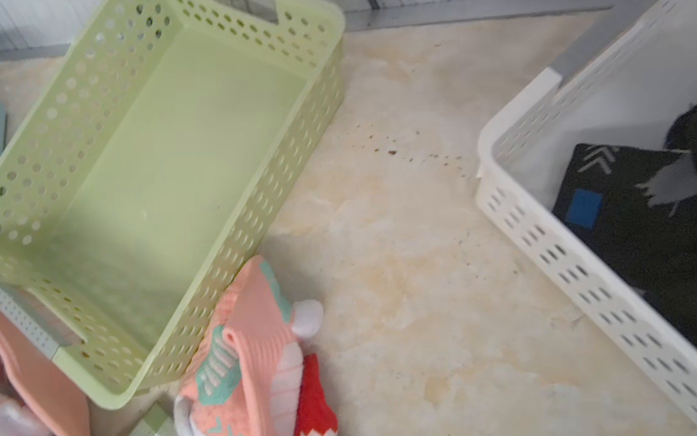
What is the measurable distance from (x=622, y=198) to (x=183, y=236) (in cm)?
31.3

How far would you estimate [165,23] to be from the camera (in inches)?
14.93

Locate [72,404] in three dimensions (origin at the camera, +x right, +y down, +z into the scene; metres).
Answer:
(-0.215, 0.136, 0.301)

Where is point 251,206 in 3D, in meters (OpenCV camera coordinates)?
(-0.067, -0.007, 0.282)

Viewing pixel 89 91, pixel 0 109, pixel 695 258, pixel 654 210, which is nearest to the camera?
pixel 695 258

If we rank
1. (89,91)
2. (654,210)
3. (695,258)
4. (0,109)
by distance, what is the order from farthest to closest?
(0,109)
(89,91)
(654,210)
(695,258)

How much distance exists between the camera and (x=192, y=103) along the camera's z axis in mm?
381

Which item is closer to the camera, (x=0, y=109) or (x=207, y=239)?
(x=207, y=239)

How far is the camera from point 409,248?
1.092 feet

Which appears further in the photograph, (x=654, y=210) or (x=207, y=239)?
(x=207, y=239)

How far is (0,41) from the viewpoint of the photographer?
17.42 inches

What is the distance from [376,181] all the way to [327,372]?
14.1 centimetres

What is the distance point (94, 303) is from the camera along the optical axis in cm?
34.2

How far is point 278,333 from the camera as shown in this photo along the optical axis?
0.27 m

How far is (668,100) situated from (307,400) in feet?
1.03

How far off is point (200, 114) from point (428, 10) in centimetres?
22.4

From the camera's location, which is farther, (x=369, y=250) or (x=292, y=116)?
(x=369, y=250)

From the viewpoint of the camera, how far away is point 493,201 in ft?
0.99

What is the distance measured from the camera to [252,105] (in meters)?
0.38

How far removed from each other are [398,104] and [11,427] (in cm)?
36.7

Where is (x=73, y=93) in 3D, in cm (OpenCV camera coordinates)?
(-23.2, -9.8, 32.3)

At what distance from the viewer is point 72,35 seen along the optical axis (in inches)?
17.15

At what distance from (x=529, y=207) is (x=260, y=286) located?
6.55 inches
